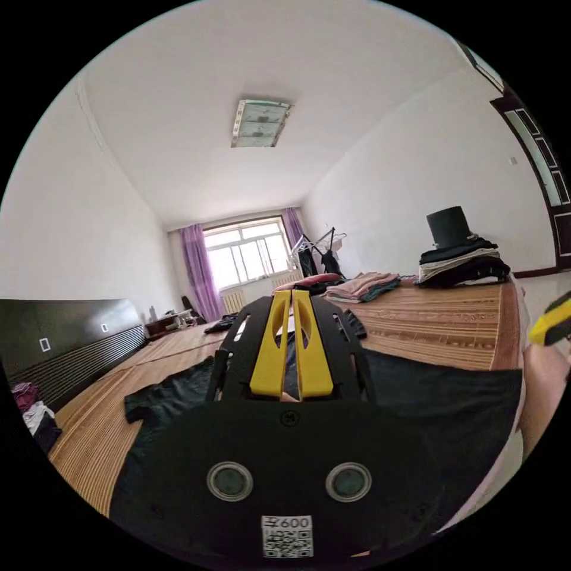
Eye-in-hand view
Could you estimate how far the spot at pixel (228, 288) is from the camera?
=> Roughly 5.29m.
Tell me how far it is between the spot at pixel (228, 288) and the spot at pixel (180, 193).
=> Roughly 3.17m.
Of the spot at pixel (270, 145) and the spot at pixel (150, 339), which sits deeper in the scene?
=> The spot at pixel (270, 145).
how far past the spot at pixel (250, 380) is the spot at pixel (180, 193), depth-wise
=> Roughly 3.02m.
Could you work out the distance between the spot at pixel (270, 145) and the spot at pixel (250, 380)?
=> Roughly 3.89m.
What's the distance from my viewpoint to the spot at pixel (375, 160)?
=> Roughly 2.77m.
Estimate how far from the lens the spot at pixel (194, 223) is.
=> Roughly 4.74m.
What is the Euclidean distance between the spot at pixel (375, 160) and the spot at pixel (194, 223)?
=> Roughly 5.43m.
